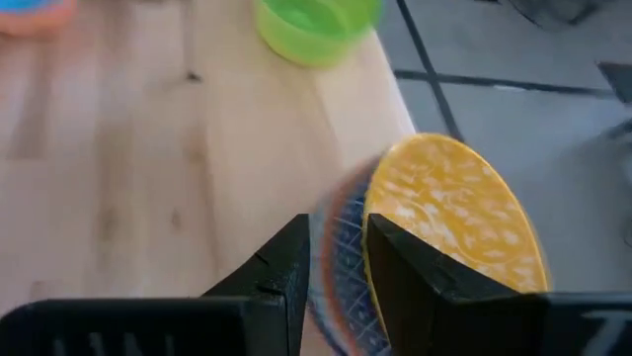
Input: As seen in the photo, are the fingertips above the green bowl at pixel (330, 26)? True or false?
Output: false
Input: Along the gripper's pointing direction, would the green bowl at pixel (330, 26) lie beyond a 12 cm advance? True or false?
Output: true
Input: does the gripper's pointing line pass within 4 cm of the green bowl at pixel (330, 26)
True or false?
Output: false
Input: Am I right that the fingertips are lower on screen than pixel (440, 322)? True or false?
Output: false
